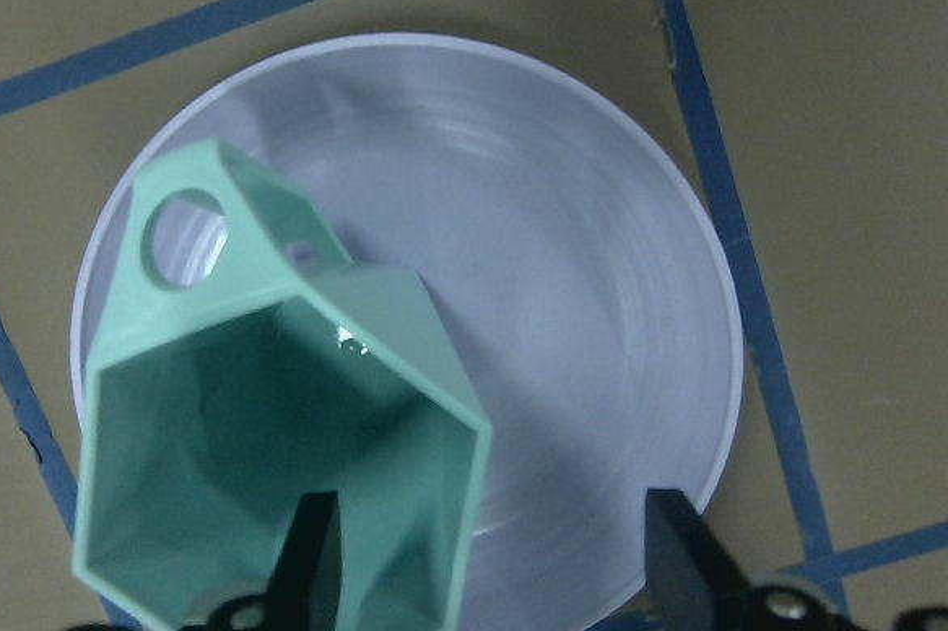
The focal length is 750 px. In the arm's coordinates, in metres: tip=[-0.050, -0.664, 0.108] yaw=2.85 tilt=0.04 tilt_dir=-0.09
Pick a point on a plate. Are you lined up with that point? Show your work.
Plate: pixel (457, 160)
Going straight down, the gripper lands at: (481, 399)
Gap right in the picture: about -0.007 m
Gap up in the picture: about 0.077 m
Picture right, in the arm's axes = (cos(yaw), sin(yaw)) = (cos(2.85), sin(2.85)) = (-0.958, 0.287)
Picture up, in the arm's axes = (-sin(yaw), cos(yaw)) = (-0.287, -0.958)
Move = gap right * picture right + gap up * picture up = -0.007 * (-0.958, 0.287) + 0.077 * (-0.287, -0.958) = (-0.015, -0.076) m
New position = tip + move = (-0.050, -0.664) + (-0.015, -0.076) = (-0.065, -0.740) m
Distance to move = sqrt((-0.015)^2 + (-0.076)^2) = 0.077 m
Lined up (within 0.02 m)? 0.077 >= 0.02, so no
